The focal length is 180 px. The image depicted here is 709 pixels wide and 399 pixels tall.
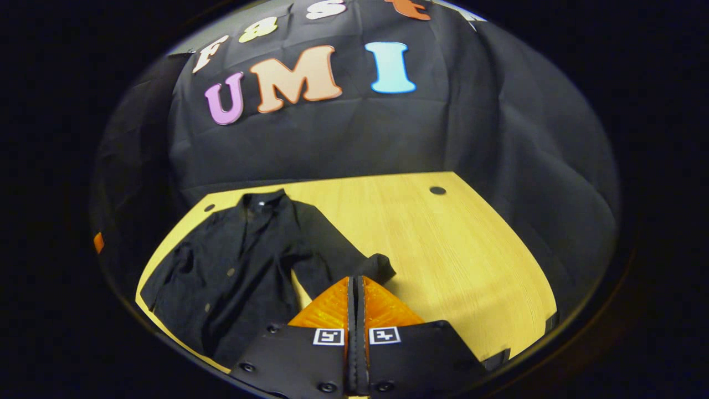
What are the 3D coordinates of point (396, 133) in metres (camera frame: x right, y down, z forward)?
(0.170, -0.351, 0.603)

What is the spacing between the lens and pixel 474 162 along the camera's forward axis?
0.62 m

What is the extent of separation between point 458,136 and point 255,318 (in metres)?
0.86

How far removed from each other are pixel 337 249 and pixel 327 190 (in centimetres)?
27.7

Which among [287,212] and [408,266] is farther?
[287,212]

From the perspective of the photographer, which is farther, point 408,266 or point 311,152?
point 311,152

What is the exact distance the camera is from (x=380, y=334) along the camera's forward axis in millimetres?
63

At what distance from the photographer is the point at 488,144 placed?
0.56 metres

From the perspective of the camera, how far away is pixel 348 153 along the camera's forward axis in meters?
0.67

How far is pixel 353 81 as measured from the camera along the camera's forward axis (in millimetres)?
498

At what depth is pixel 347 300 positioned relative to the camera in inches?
4.16

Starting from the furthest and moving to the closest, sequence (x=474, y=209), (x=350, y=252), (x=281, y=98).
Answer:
1. (x=281, y=98)
2. (x=474, y=209)
3. (x=350, y=252)

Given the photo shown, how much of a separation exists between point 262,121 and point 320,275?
2.385 feet

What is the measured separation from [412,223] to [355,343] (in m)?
0.35

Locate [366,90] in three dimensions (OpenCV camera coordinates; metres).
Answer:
(0.059, -0.524, 0.514)

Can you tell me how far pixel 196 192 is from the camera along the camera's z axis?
77.6cm

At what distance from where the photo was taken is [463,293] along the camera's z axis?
0.735 feet

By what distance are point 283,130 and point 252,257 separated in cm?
59.1

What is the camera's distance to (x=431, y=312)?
0.692 feet

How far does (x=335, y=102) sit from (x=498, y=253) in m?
0.73

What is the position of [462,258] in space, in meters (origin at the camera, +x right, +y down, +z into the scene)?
(0.206, 0.087, 0.284)

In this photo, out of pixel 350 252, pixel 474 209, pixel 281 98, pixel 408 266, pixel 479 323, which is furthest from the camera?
pixel 281 98

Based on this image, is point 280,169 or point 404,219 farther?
point 280,169
